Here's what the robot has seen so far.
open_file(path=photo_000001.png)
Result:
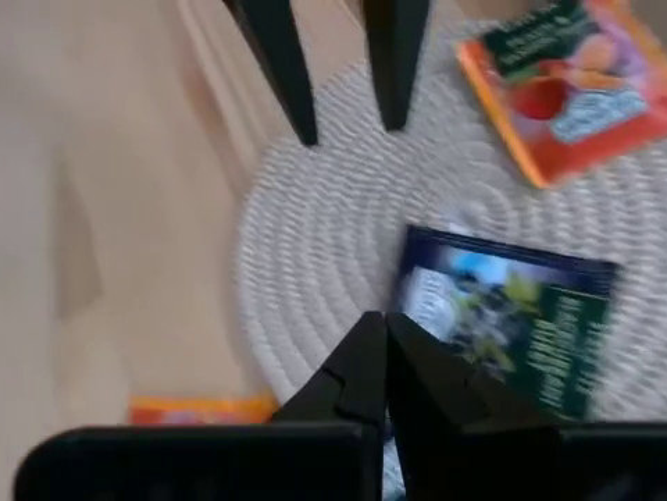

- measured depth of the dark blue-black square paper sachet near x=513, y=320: 15.4 cm
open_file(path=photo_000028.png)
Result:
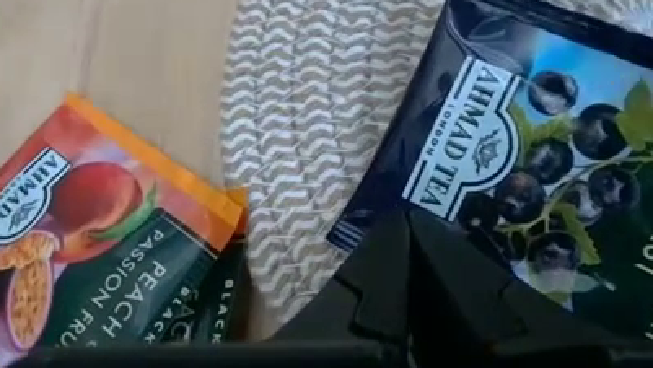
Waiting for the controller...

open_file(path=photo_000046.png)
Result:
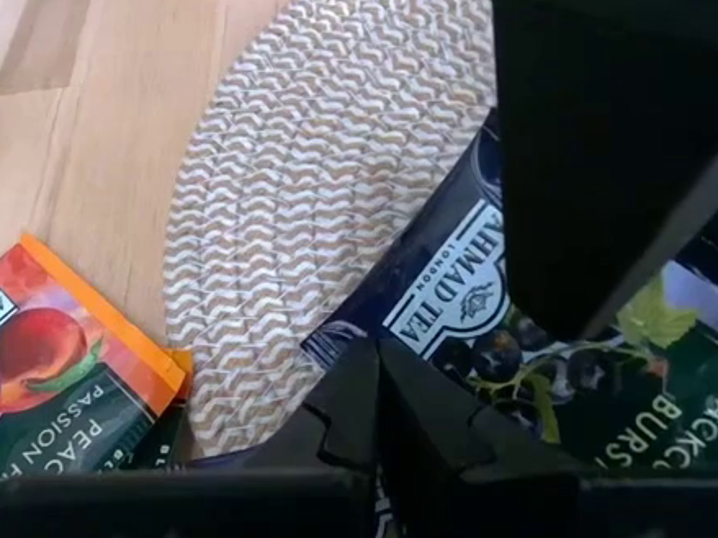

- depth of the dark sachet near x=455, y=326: 10.2 cm
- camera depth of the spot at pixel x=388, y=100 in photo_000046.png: 13.0 cm
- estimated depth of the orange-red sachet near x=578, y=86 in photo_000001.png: 17.3 cm
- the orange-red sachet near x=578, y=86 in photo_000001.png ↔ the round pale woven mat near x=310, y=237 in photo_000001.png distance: 12.3 cm
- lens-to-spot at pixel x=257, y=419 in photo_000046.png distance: 10.7 cm
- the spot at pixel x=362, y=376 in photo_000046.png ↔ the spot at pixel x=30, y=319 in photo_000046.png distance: 8.9 cm
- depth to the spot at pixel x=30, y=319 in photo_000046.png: 12.3 cm
